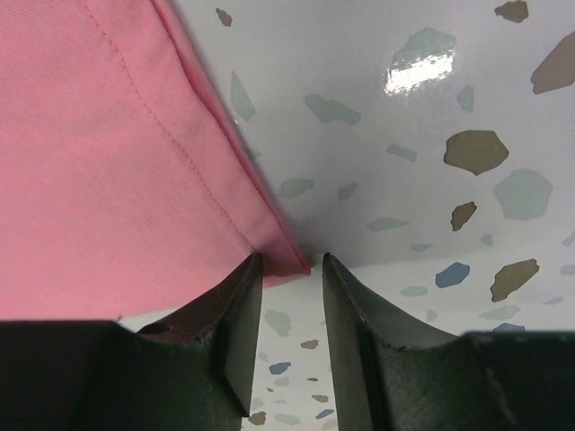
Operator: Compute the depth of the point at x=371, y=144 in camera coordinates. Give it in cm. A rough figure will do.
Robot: 12 cm, roughly.
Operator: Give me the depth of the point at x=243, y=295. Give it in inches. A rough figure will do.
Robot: I'd estimate 4 in.
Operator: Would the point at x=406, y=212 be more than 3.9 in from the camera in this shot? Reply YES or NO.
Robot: YES
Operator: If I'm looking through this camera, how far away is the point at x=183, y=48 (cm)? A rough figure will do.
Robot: I'd say 10 cm.
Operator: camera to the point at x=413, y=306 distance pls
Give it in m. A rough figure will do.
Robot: It's 0.16 m away.
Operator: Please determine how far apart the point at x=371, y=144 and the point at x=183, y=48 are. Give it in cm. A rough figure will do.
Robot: I get 7 cm.
